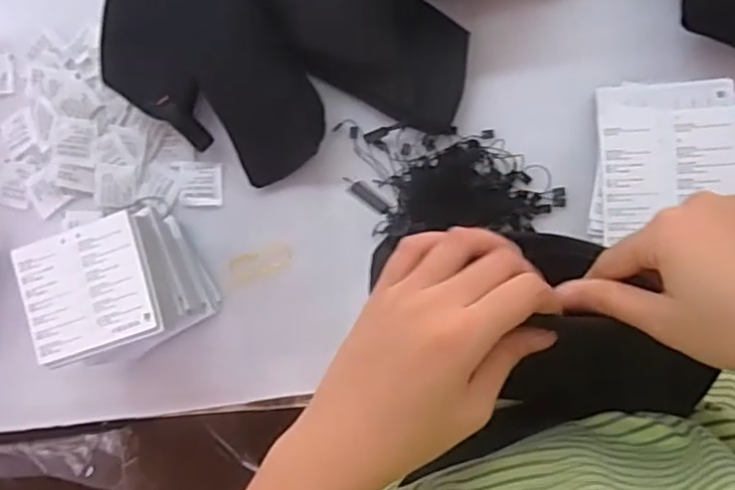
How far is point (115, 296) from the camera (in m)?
0.50
